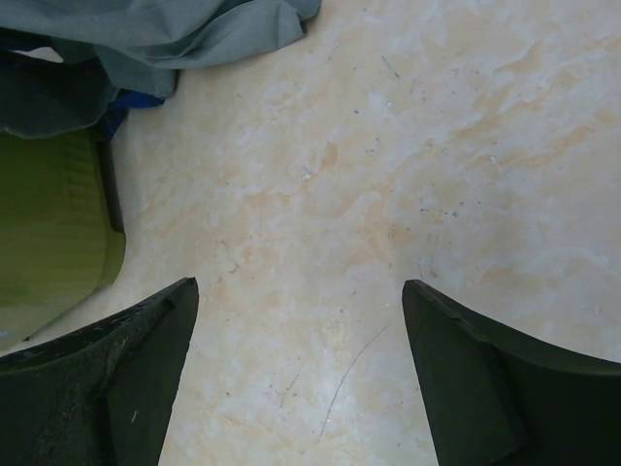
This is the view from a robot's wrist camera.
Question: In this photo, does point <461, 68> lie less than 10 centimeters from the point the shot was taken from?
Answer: no

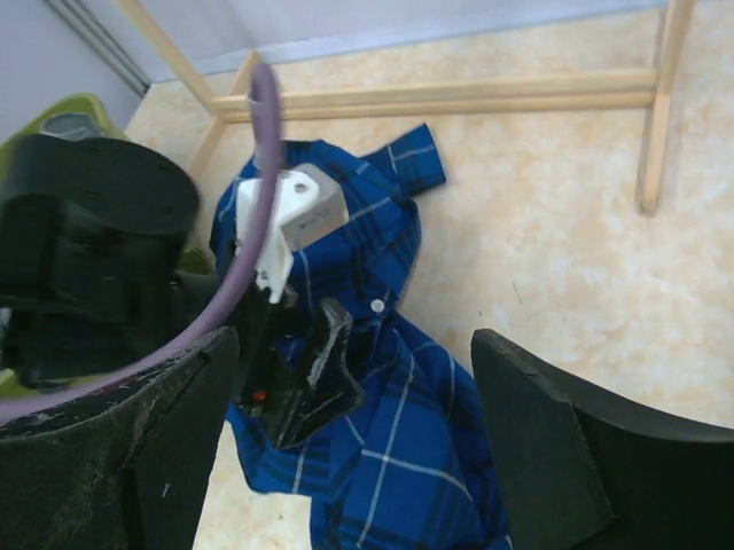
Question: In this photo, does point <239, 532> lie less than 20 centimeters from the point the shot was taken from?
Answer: no

